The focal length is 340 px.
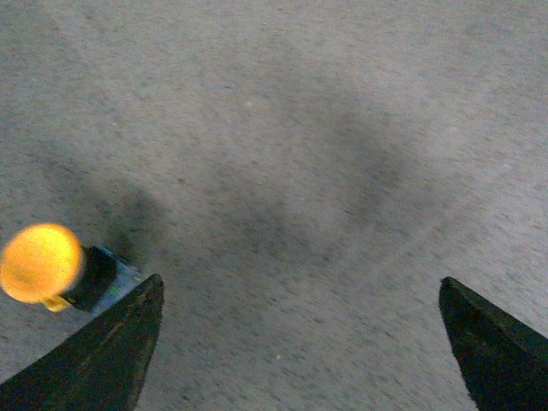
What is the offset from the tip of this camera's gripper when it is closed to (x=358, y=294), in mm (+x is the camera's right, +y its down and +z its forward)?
(44, 30, 108)

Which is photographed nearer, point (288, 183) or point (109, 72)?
point (288, 183)

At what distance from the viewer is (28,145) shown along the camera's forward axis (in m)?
0.254

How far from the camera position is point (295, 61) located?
0.923 ft

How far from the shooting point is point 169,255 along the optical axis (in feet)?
0.724

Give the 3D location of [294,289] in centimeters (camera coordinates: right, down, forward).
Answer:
(1.3, 4.9, 21.1)

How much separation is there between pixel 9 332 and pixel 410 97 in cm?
31.7

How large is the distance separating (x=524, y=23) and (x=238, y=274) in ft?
1.058

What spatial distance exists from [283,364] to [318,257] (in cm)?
6.7

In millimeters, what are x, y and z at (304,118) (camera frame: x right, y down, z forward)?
(23, -69, 259)

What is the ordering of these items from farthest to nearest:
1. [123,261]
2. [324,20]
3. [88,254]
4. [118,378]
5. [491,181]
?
[324,20] > [491,181] > [123,261] > [88,254] > [118,378]

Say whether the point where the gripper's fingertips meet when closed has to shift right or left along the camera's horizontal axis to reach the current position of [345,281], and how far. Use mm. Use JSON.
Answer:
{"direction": "right", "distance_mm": 36}

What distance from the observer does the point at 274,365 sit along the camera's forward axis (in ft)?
0.639

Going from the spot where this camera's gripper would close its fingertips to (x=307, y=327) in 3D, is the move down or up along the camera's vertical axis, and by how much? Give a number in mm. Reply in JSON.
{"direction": "down", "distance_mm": 47}

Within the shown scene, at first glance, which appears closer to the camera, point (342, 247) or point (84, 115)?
point (342, 247)

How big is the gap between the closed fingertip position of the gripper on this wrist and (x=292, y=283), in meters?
0.114

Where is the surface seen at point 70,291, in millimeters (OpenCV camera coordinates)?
(-102, 41, 169)

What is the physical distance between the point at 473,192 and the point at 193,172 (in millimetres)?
196

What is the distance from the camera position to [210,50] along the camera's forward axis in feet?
0.944

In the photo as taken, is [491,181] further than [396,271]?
Yes

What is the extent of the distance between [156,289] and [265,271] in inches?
5.02

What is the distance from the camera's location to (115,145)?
0.253 meters

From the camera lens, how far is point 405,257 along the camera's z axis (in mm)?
216

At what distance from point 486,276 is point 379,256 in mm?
67

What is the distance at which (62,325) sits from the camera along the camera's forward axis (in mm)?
204

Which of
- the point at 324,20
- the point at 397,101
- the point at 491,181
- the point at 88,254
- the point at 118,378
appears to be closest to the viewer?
the point at 118,378

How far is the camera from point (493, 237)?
0.220 metres
